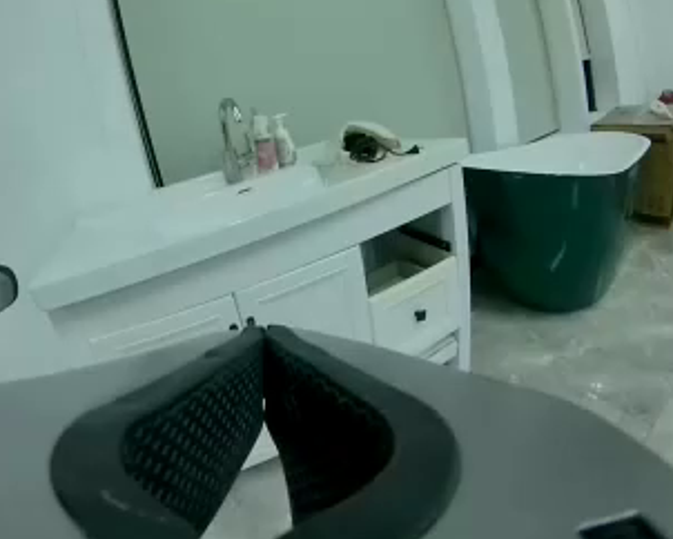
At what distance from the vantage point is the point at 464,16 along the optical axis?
1354mm

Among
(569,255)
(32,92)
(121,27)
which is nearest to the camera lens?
(32,92)

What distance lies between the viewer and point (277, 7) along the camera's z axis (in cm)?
100.3

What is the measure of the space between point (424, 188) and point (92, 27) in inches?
40.74

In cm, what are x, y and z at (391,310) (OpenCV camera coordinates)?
(13.5, 10.3, 87.9)

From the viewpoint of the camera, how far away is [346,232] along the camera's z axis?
730 mm

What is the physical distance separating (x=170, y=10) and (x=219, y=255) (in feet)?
3.108

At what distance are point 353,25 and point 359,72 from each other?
0.684ft

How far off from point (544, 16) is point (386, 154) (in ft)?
6.650

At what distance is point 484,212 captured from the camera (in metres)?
1.159

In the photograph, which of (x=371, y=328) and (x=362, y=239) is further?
(x=371, y=328)

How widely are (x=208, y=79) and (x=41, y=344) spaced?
1.061 meters

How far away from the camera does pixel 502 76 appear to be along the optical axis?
1503mm

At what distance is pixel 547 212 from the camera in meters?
1.044

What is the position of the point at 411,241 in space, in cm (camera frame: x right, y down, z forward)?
(23.0, -8.0, 106.1)

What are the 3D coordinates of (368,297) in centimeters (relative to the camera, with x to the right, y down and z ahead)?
(7.7, 6.6, 84.0)

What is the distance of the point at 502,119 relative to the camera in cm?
158.6

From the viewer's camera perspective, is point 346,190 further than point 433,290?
No

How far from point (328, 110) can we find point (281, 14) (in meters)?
0.433

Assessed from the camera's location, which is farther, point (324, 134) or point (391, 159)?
point (324, 134)

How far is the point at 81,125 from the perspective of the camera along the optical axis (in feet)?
2.361

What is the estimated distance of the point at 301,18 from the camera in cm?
106.6

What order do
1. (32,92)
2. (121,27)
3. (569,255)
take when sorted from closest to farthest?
(32,92)
(121,27)
(569,255)
